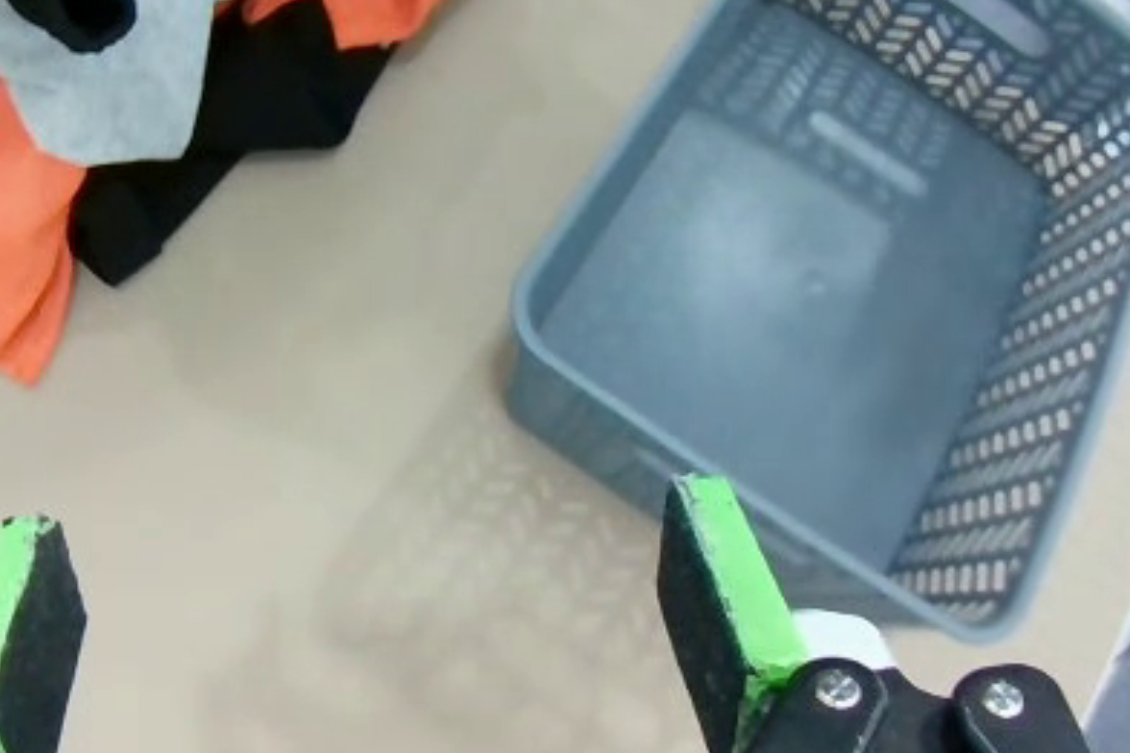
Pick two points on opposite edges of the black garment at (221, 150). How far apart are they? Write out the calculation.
True size ≈ 16.1 cm
Endpoints: (109, 282), (330, 23)
Size in the image = √((330 - 109)² + (282 - 23)²) = 340 px
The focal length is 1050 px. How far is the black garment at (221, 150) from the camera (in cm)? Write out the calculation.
Depth = focal length × true size / size in the image = 1050 × 16.1 / 340 = 49.7 cm
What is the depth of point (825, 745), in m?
0.09
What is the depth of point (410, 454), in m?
0.46
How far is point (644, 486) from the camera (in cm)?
41.1
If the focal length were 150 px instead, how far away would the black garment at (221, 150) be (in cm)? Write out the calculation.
Depth = focal length × true size / size in the image = 150 × 16.1 / 340 = 7.1 cm
